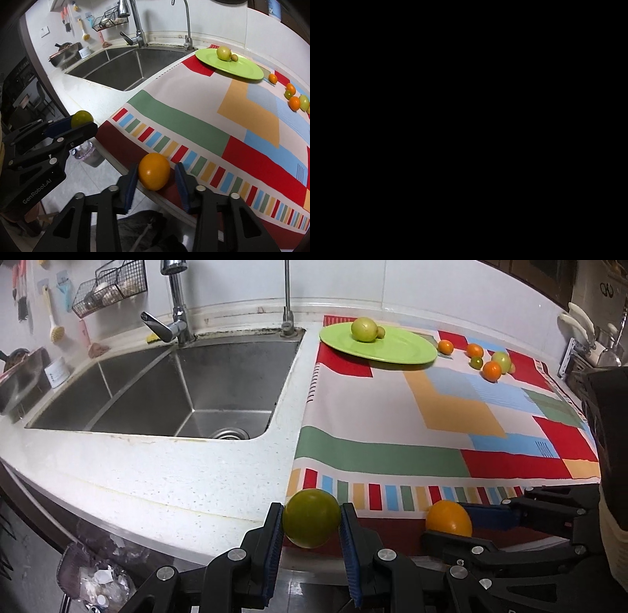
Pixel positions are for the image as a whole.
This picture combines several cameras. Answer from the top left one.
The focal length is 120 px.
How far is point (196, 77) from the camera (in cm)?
23.3
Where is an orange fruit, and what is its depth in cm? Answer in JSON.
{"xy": [154, 171], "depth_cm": 10.3}
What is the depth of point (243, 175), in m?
0.11
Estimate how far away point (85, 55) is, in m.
0.67
